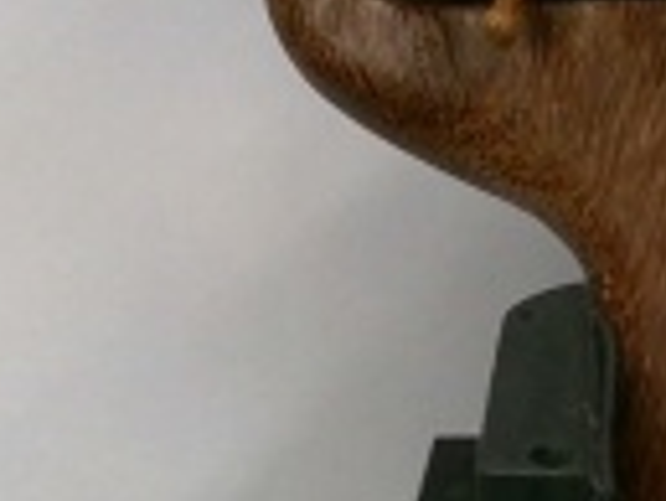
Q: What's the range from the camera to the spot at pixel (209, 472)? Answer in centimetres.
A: Close to 17.5 cm.
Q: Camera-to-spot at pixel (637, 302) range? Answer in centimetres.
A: Maybe 8.0 cm.
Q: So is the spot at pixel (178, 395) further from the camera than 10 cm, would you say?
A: yes
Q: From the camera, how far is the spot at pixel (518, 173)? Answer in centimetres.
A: About 8.3 cm.
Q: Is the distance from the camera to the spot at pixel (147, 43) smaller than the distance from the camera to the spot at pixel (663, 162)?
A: no
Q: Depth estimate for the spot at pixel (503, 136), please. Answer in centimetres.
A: I'd estimate 8.3 cm.
